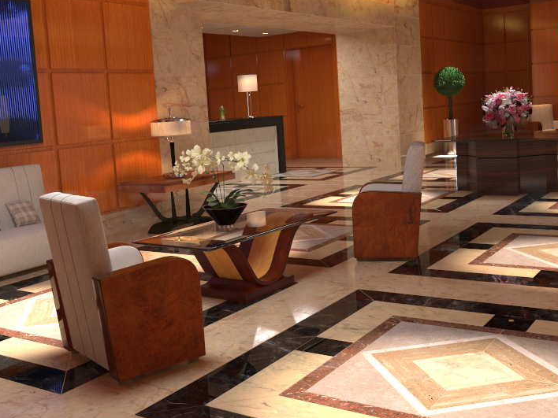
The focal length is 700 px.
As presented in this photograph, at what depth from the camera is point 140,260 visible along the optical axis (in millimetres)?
4196

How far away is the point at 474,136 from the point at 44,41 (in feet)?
19.2

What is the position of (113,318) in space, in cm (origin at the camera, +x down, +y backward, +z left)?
(54, -343, 81)

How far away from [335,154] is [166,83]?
27.9ft

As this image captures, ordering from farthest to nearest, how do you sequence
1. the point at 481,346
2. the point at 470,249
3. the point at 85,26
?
the point at 85,26
the point at 470,249
the point at 481,346

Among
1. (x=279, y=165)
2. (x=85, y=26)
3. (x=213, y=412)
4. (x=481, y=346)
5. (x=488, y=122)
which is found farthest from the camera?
(x=279, y=165)

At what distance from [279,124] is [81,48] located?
6624 millimetres

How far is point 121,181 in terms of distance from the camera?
26.3 ft

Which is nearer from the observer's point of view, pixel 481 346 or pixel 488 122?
pixel 481 346

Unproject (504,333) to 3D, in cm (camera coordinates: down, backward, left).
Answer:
(70, -403, -127)

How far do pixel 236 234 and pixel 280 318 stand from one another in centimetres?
66

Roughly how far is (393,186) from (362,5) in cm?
703

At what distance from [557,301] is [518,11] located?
16.3 m

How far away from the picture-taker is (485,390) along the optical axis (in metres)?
3.28

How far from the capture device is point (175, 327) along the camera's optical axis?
3.66m

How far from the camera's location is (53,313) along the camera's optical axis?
16.1ft

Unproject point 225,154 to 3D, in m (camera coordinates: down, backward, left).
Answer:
(-0.97, -12.39, 0.95)

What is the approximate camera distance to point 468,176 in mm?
9763

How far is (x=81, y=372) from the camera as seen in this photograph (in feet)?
12.3

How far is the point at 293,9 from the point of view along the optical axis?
10.5 metres

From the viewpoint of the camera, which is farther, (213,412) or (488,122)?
(488,122)

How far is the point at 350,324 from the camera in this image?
14.2 ft

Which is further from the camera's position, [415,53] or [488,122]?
[415,53]
